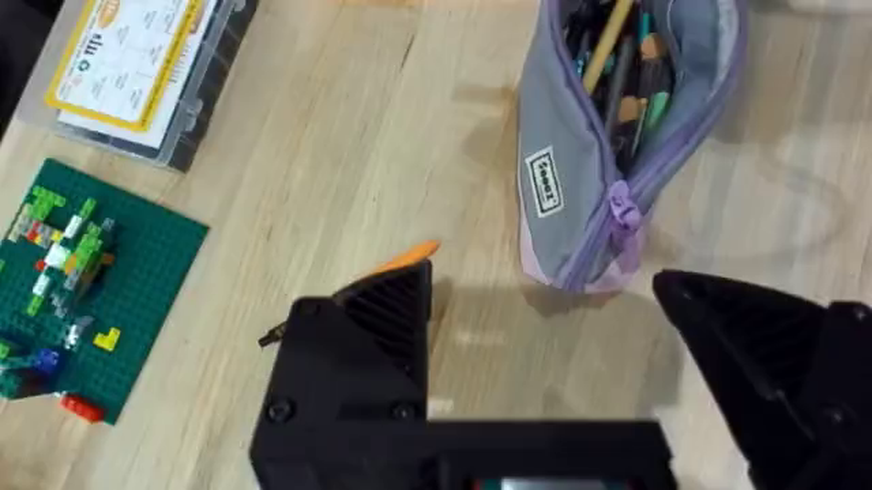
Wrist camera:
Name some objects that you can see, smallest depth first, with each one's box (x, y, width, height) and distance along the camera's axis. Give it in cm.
- gray pencil case: [518, 0, 229, 293]; 27.5 cm
- yellow pencil: [583, 0, 51, 94]; 32.7 cm
- yellow pencil: [371, 240, 69, 35]; 35.3 cm
- red lego brick: [61, 395, 43, 28]; 36.1 cm
- yellow lego brick: [93, 328, 28, 25]; 37.5 cm
- green lego baseplate: [0, 159, 208, 264]; 38.4 cm
- clear plastic box: [16, 0, 242, 172]; 38.9 cm

